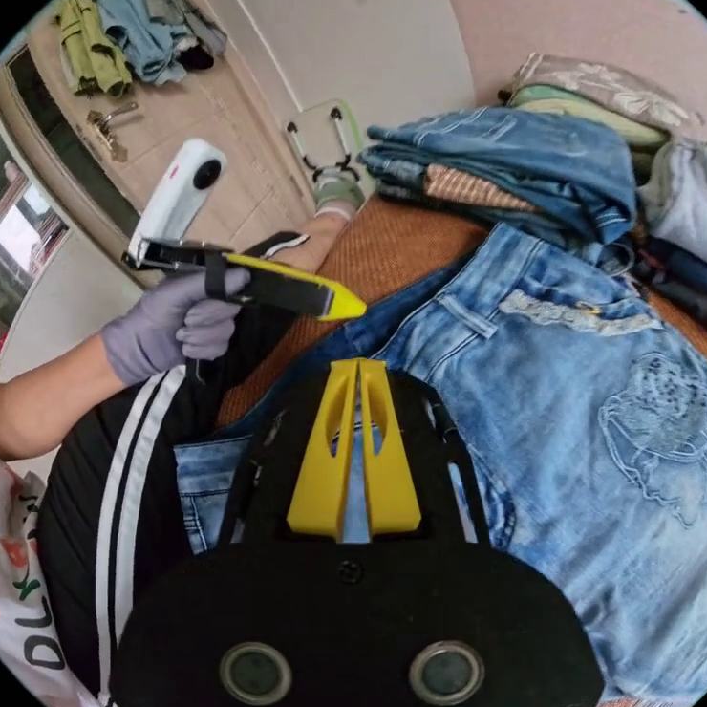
**From the spot at pixel column 255, row 357, how far is the spot at pixel column 464, row 222? Give it in centimetres.**
38.0

**From the spot at pixel column 428, row 188, how far is the spot at pixel column 336, row 149? Give it in centimetres.**
137.3

